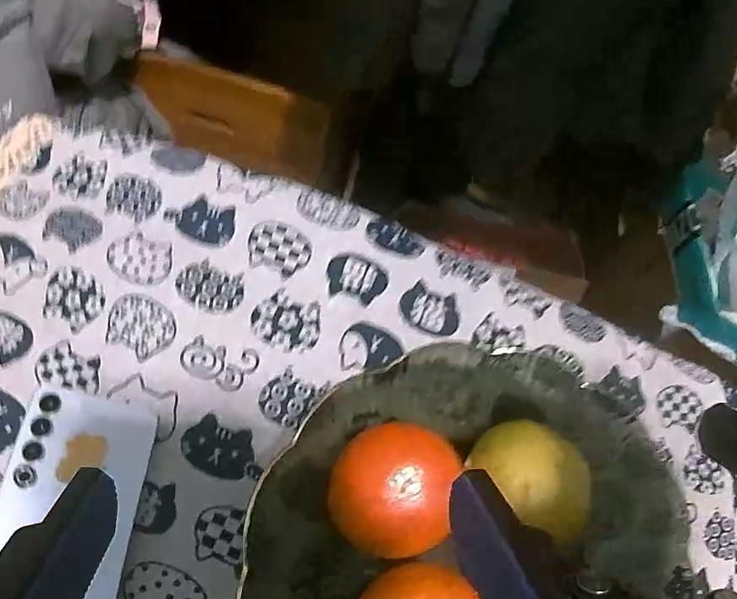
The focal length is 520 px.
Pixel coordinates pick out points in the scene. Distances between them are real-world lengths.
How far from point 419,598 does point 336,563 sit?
63mm

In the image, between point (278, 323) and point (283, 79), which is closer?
point (278, 323)

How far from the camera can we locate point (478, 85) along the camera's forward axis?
0.481 metres

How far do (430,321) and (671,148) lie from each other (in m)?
0.417

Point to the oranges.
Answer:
(394, 488)

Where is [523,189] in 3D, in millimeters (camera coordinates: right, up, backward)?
(257, 179, -815)

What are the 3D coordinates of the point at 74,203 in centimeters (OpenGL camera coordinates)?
(-19.7, 6.9, -30.9)

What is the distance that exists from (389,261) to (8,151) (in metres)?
0.294

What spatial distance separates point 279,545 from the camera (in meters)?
0.241

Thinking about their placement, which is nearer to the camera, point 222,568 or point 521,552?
point 521,552

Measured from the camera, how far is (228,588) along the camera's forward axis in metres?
0.221

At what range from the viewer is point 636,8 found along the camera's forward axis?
14.70 inches

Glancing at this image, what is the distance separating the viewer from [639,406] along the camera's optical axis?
328mm

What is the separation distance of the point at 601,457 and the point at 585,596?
247mm

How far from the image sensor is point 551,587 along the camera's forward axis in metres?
0.075

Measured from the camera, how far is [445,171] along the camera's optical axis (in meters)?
0.769

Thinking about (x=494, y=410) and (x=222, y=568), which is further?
(x=494, y=410)

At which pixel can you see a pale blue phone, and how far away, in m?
(123, 444), 0.239 m

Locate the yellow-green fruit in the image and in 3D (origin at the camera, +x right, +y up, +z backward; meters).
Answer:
(534, 475), at (0.080, -0.080, -0.225)

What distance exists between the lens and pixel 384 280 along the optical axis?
329 mm
